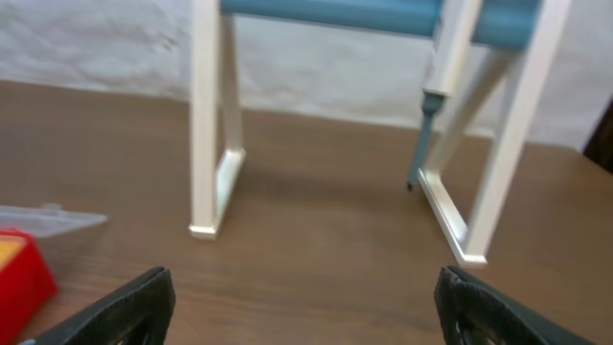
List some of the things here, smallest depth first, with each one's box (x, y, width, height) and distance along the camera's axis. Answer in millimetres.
- white frame stand: [190, 0, 55, 240]; 263 mm
- white frame stand: [419, 0, 152, 267]; 267 mm
- clear plastic piece: [0, 203, 107, 35]; 311 mm

